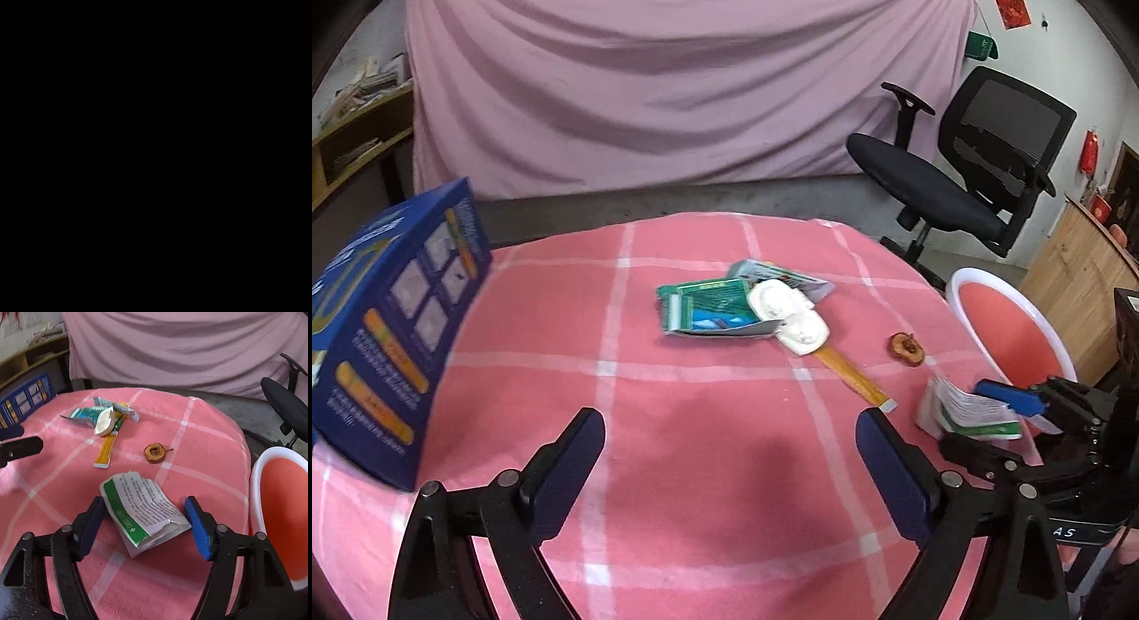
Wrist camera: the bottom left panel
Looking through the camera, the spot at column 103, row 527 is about 10.3 cm away.
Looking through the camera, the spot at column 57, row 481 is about 12.5 cm away.
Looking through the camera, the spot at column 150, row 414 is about 22.6 cm away.
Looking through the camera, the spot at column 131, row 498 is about 11.3 cm away.
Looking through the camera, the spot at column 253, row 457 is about 82.1 cm away.
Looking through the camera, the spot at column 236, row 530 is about 11.2 cm away.
